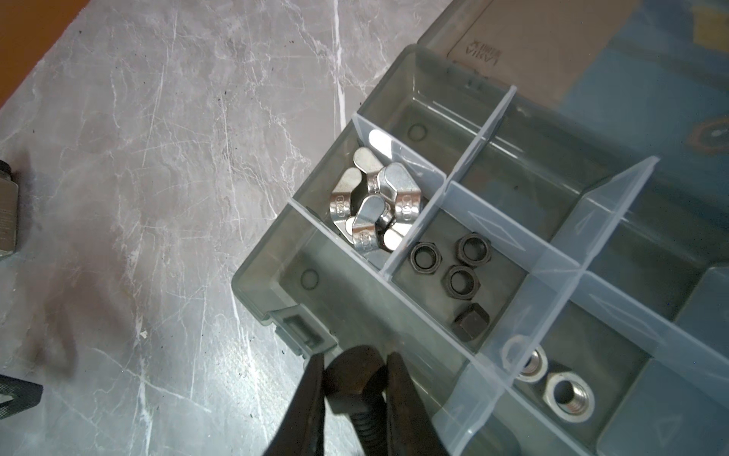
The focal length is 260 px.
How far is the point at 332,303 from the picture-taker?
19.5 centimetres

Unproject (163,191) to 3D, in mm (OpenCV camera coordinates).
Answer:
(-192, -28, 255)

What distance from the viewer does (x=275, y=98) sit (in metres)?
0.250

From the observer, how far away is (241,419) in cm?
19.3

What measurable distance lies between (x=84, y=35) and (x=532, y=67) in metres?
0.536

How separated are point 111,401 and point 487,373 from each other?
29.9 cm

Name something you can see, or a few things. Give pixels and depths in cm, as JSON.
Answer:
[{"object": "organizer box", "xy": [253, 276], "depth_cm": 17.7}, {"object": "black screw", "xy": [357, 388], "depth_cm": 7.7}, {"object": "latch", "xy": [302, 330], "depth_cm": 16.7}]

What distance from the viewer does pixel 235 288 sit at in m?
0.162

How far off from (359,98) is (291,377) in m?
0.223

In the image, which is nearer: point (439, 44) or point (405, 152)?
point (405, 152)

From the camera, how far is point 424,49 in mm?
173

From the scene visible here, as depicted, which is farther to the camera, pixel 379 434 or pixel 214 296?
pixel 214 296

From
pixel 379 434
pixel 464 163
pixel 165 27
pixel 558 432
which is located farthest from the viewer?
pixel 165 27

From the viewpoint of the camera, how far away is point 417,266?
6.96 inches

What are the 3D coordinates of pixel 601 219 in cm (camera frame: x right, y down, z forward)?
(12.5, -0.1, 12.9)

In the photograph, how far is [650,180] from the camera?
13.5 centimetres

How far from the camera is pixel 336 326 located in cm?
19.1

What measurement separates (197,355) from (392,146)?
219 millimetres
